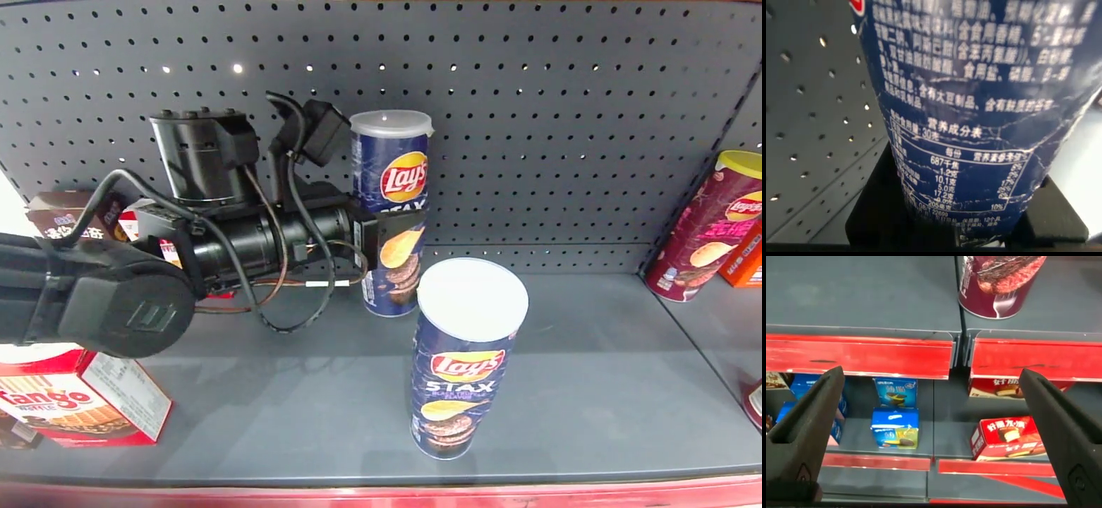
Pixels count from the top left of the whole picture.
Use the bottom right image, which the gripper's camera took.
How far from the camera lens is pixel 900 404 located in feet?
1.851

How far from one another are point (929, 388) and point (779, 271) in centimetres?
42.6

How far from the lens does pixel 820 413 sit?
8.7 cm

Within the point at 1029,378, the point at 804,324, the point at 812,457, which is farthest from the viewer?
the point at 804,324

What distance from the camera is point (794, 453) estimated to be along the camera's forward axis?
68 millimetres

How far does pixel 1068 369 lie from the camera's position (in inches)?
8.92

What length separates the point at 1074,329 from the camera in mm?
217

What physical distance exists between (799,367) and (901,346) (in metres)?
0.109

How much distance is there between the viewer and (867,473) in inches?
25.34

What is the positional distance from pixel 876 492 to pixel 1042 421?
2.134 feet

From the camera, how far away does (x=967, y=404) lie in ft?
1.966

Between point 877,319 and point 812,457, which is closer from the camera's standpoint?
point 812,457

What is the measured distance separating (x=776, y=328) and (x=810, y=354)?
40 mm

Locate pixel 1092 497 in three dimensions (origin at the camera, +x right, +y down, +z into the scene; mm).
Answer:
(50, 37, 77)

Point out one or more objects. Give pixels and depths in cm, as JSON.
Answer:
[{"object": "red box", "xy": [1006, 438], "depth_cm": 45.9}]

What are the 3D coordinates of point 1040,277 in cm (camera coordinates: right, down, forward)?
(11.7, -11.5, 26.0)

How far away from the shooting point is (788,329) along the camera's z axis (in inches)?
8.28

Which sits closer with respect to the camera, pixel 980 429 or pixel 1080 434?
pixel 1080 434
